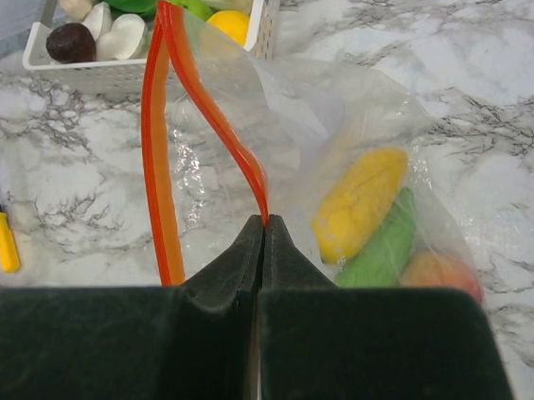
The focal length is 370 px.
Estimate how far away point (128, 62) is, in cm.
39.2
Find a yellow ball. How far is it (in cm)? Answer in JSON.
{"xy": [233, 22], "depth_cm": 37.6}
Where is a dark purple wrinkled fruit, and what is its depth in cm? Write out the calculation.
Position in the image: (70, 43)
Edge pixels: (70, 23), (70, 62)
Size in the image = 62 - 23 = 39 px
Actual size: about 4.4 cm
Depth = focal length * actual size / size in the image = 370 * 4.4 / 39 = 41.7 cm
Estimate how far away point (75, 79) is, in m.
0.442
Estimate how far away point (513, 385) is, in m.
0.293
